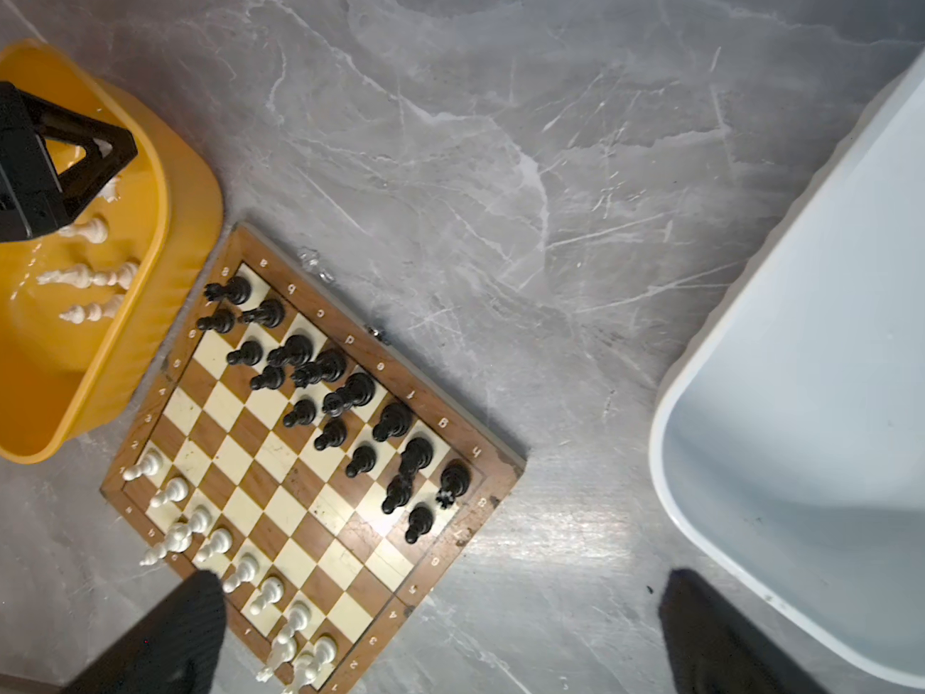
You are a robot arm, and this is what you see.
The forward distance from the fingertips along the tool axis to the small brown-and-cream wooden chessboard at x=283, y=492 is 18 centimeters.
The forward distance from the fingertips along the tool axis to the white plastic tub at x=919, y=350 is 14 centimeters.
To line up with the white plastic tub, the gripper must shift right.
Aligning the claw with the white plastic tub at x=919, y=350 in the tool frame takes 24 centimeters to the right and 3 centimeters down.
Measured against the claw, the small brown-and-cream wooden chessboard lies left.
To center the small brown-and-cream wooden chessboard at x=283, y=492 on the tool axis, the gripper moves 10 centimeters to the left and 16 centimeters down.
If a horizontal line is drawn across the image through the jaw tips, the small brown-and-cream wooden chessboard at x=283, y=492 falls above it.
